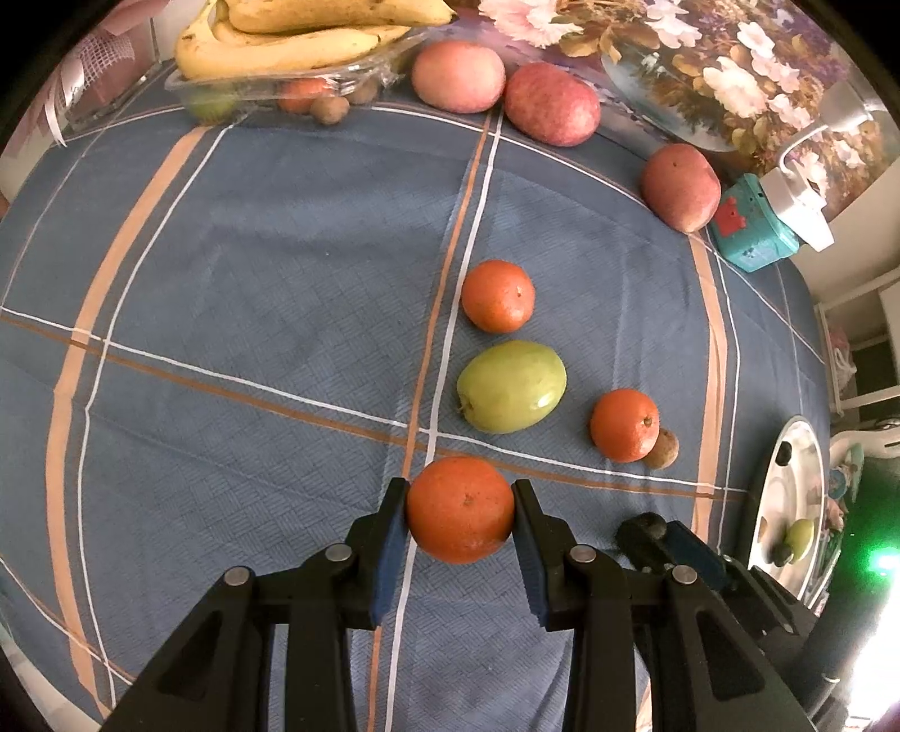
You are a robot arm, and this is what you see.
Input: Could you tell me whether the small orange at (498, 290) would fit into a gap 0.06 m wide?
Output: Yes.
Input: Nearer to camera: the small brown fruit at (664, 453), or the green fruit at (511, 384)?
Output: The green fruit.
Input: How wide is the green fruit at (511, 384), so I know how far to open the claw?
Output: About 0.05 m.
